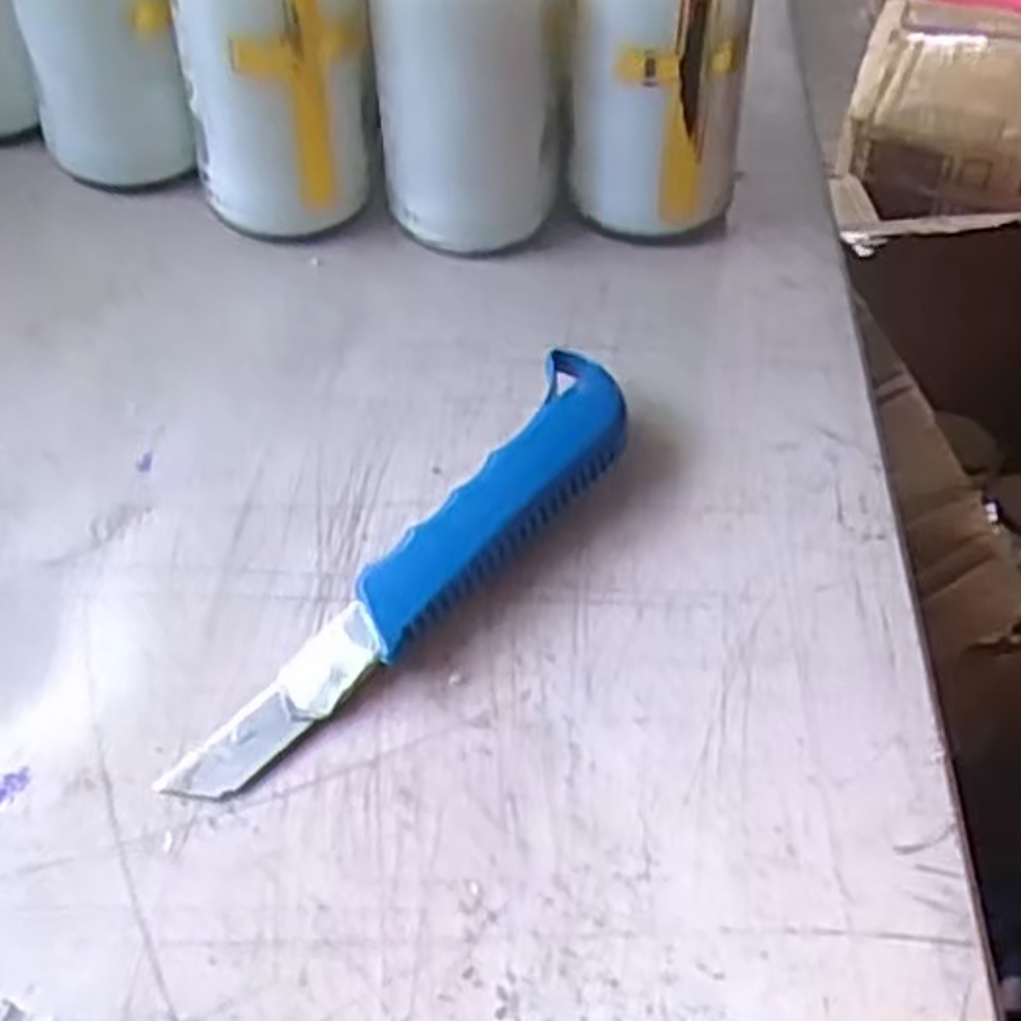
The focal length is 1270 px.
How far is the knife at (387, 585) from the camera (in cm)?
36.4
